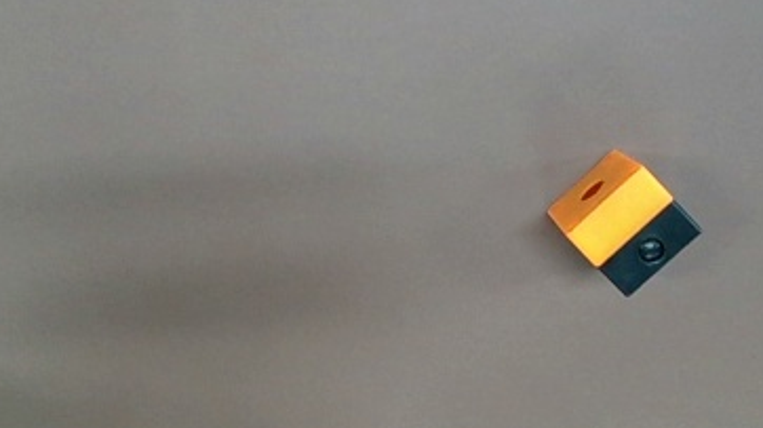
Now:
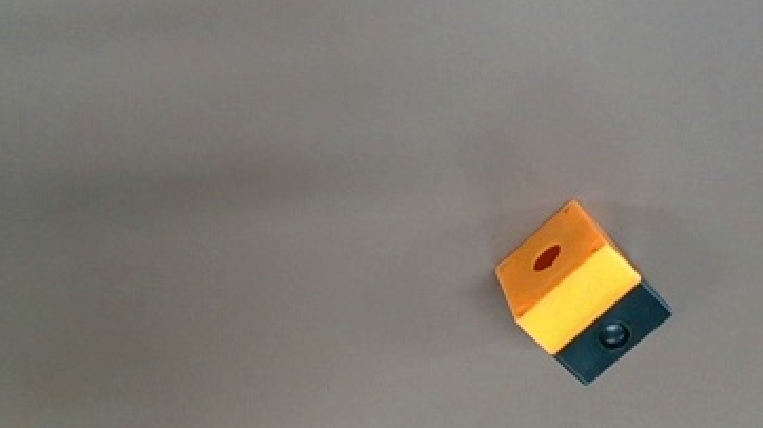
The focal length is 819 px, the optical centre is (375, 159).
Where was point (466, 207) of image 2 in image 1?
[522, 154]
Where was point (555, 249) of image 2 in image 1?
[599, 184]
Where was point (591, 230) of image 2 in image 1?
[629, 163]
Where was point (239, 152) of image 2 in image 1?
[332, 101]
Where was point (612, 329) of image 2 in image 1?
[649, 246]
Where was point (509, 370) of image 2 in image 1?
[559, 307]
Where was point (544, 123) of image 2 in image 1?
[589, 81]
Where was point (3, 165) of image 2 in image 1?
[138, 108]
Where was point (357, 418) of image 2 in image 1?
[423, 349]
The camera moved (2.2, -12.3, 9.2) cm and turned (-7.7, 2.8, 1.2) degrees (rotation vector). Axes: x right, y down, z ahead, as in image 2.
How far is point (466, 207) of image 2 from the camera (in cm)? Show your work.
In image 1: (522, 154)
Lens distortion: small
Without the rotation = (522, 154) rotated by (7.7, -2.8, -1.2) degrees = (481, 41)
Disparity in y = 41 − 207 = -166 px
Pixels from centre = 41 − 159 = -118 px
Depth = (focal length × move down − pixels from centre × move ahead) / disparity = (819 × (-12.3) − (-118) × 9.2) / (-166) = (-10073.7 − (-1085.6)) / (-166) = -8988.1 / (-166) = 54.1 cm
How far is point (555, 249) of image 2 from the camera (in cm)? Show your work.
In image 1: (599, 184)
Lens distortion: small
Without the rotation = (599, 184) rotated by (7.7, -2.8, -1.2) degrees = (557, 70)
Disparity in y = 70 − 249 = -179 px
Pixels from centre = 70 − 159 = -89 px
Depth = (focal length × move down − pixels from centre × move ahead) / disparity = (819 × (-12.3) − (-89) × 9.2) / (-179) = (-10073.7 − (-818.8)) / (-179) = -9254.9 / (-179) = 51.7 cm
